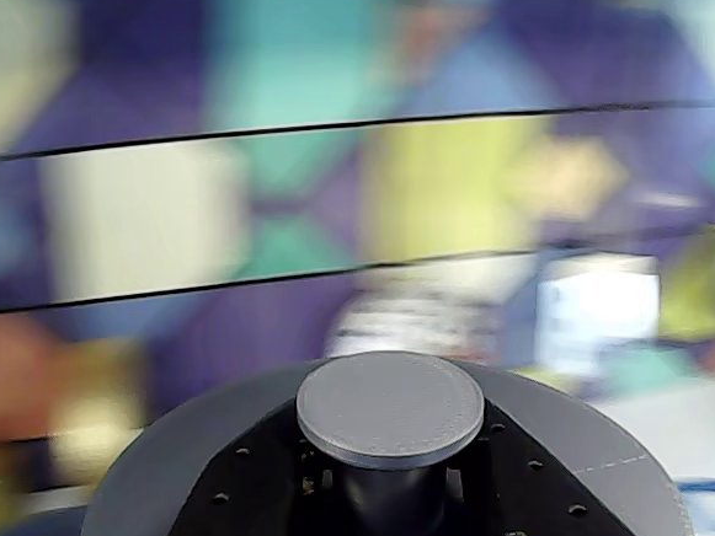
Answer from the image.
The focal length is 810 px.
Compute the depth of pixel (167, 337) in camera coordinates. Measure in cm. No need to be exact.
31
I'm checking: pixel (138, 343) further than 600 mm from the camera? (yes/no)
no
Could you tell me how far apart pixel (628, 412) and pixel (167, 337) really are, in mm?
216
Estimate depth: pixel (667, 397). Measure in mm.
386
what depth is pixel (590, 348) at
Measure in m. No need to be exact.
0.38
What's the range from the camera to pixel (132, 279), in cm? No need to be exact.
30
